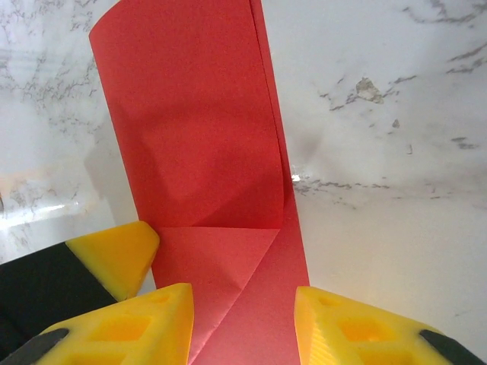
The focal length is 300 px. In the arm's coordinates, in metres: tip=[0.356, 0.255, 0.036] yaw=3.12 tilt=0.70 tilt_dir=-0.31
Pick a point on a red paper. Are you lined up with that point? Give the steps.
Red paper: pixel (185, 68)
Spot straight below the gripper: (283, 271)
Offset right in the image: about -0.047 m
Offset up in the image: about 0.074 m
Image right, in the arm's axes = (cos(yaw), sin(yaw)) = (cos(3.12), sin(3.12)) = (-1.000, 0.022)
Image up, in the arm's axes = (-sin(yaw), cos(yaw)) = (-0.022, -1.000)
Move = offset right * image right + offset up * image up = -0.047 * (-1.000, 0.022) + 0.074 * (-0.022, -1.000) = (0.045, -0.075) m
Goal = tip + move = (0.356, 0.255) + (0.045, -0.075) = (0.401, 0.180) m
Length of the move = sqrt(0.045^2 + (-0.075)^2) = 0.087 m
Lined up (within 0.02 m)? 0.087 >= 0.02, so no
